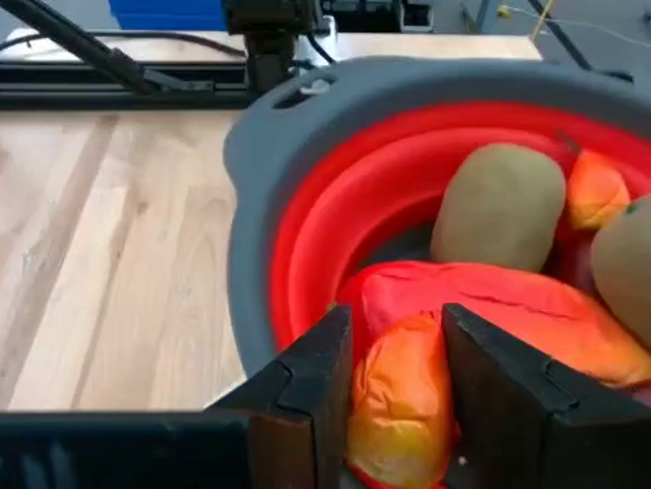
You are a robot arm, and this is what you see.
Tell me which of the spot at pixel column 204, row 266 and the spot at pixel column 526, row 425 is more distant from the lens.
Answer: spot at pixel column 204, row 266
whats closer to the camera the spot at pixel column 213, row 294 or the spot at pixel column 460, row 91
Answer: spot at pixel column 460, row 91
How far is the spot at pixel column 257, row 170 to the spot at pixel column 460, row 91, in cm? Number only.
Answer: 10.4
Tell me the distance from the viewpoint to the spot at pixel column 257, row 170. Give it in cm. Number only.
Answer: 14.5
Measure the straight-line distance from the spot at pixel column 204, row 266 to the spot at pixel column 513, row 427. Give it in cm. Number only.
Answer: 34.7
